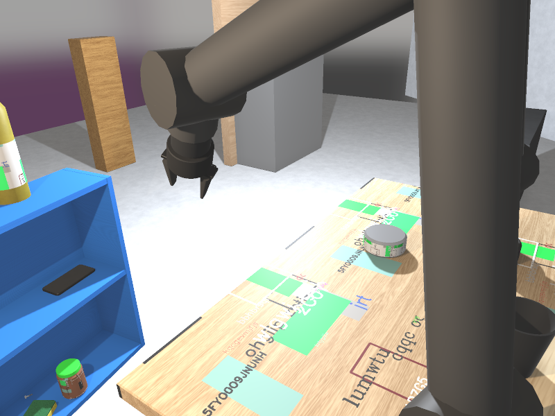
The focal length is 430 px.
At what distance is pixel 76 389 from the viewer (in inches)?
51.50

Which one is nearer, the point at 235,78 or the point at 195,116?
the point at 235,78

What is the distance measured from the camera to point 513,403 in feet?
1.250

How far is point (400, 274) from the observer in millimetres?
792

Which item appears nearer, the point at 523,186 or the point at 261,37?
the point at 261,37

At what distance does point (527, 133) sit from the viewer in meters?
2.279

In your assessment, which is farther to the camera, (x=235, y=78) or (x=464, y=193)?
(x=235, y=78)

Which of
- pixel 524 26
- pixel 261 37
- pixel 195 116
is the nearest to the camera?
pixel 524 26

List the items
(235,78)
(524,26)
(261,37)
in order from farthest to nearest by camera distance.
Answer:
(235,78)
(261,37)
(524,26)

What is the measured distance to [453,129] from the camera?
295 mm

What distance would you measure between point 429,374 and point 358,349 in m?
0.240

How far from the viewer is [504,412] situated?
365 millimetres

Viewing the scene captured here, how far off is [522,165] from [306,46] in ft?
1.781

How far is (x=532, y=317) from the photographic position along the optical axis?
586 millimetres

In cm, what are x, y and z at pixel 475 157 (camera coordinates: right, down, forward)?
(13.6, -3.5, 29.4)

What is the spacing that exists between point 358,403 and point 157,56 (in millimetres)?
489

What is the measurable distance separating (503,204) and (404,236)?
1.819 ft

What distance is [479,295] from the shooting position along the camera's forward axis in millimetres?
326

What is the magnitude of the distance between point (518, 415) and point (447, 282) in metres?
0.154

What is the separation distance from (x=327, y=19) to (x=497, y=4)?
4.99 inches

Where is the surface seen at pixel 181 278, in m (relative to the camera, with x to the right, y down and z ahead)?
(-0.431, 0.316, 1.918)

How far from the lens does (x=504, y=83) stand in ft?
0.915

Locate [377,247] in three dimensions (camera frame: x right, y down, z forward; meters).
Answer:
(0.195, 0.077, 0.837)
